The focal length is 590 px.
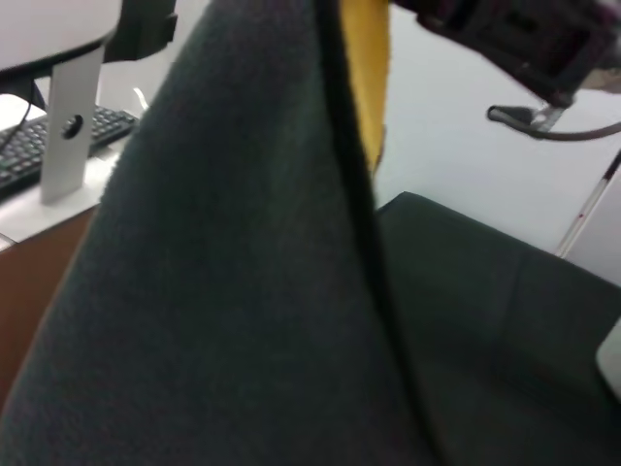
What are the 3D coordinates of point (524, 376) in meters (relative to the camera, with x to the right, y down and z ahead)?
(0.170, 0.116, 0.486)

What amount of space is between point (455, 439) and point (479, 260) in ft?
0.80

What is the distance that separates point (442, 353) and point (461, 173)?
0.946 feet

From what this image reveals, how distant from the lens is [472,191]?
0.70 m

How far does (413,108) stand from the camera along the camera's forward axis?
70.0 centimetres

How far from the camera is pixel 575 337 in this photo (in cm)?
55.2

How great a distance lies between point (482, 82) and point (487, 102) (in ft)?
0.07

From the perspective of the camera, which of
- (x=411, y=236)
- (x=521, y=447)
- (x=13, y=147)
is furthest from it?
(x=411, y=236)

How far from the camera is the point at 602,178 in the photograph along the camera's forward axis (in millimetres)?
624

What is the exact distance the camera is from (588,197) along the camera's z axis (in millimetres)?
640

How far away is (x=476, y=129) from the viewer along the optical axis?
0.67 m

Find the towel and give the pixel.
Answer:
[243, 272]

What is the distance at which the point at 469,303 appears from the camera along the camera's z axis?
1.786ft

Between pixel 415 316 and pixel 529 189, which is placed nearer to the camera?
pixel 415 316

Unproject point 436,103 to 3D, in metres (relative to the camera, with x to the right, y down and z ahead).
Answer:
(0.138, -0.153, 0.685)

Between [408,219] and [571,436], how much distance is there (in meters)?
0.27

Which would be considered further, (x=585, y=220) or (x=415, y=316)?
(x=585, y=220)

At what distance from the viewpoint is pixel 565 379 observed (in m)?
0.50

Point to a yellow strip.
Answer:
[365, 69]
